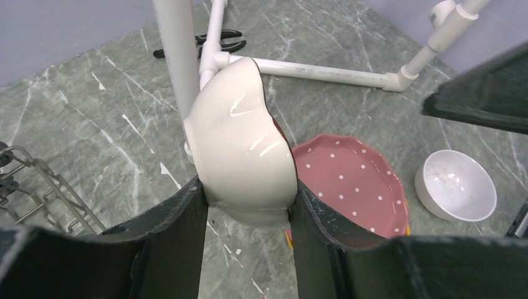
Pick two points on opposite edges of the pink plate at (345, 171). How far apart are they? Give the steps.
Real span ≈ 18.3 cm
Opposite edges: (301, 144), (408, 215)
Span in the image = √((408 - 301)² + (215 - 144)²) = 128 px
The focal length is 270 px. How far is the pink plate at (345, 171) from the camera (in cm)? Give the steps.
Depth = focal length · real span / span in the image = 270 · 18.3 / 128 = 38.6 cm
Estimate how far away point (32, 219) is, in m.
0.351
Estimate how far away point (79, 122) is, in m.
0.422
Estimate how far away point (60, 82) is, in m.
0.451
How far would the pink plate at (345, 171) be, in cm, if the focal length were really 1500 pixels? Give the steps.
Depth = focal length · real span / span in the image = 1500 · 18.3 / 128 = 214.5 cm
